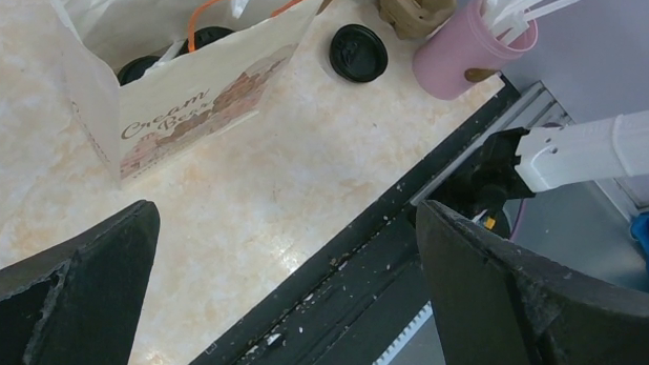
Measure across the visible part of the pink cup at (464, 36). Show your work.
Real size ~ 9.6 cm
Edge pixels: (451, 18), (490, 71)
Apparent size = sqrt((490 - 451)**2 + (71 - 18)**2) = 66 px
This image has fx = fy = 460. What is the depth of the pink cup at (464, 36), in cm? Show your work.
Distance from the camera = focal length * real size / apparent size = 460 * 9.6 / 66 = 66.9 cm
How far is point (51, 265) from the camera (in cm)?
9.0
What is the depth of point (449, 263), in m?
0.118
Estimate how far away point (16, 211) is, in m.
0.497
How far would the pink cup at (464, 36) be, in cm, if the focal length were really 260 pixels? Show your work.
Distance from the camera = focal length * real size / apparent size = 260 * 9.6 / 66 = 37.8 cm
